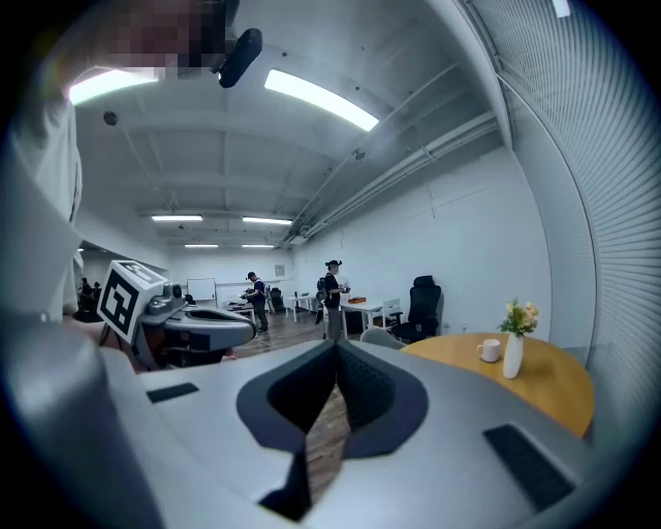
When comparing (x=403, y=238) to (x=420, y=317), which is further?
(x=403, y=238)

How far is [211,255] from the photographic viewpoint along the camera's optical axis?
5.70 meters

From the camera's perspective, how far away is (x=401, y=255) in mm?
2772

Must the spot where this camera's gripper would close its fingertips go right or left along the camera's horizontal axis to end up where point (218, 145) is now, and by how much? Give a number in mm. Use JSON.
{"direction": "left", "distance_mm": 2282}

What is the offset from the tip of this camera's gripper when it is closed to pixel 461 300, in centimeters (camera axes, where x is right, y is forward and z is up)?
(183.9, 173.3, -50.1)

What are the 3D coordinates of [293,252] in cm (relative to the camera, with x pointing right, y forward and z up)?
(-176.2, 679.7, 40.1)

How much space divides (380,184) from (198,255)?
7362 mm

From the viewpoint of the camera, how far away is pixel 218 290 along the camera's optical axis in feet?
18.79

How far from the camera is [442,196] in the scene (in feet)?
6.72

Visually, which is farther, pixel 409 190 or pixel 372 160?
pixel 372 160

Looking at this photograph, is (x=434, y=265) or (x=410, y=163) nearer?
(x=410, y=163)

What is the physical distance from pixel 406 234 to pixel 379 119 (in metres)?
1.90

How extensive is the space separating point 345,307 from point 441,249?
6.146 ft

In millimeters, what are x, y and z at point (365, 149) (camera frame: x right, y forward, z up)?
(572, 2438, 2035)

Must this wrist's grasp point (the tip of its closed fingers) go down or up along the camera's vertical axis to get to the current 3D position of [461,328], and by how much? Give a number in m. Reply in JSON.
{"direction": "down", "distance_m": 0.924}

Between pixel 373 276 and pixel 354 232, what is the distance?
124.6 centimetres

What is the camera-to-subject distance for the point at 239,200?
406.1cm

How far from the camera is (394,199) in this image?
2.88 m

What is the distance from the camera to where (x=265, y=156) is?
2.80 meters

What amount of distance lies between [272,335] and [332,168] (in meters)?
4.37

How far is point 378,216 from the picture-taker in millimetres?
3250

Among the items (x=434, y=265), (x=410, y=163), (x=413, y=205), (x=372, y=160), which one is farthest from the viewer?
(x=372, y=160)

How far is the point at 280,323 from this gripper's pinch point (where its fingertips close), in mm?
5207

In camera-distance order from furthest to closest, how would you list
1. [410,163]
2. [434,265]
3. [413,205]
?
[413,205] > [434,265] > [410,163]

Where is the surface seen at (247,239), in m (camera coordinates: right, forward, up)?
(-3.638, 6.067, 0.949)

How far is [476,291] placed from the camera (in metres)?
1.65

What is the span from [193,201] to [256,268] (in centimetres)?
357.4
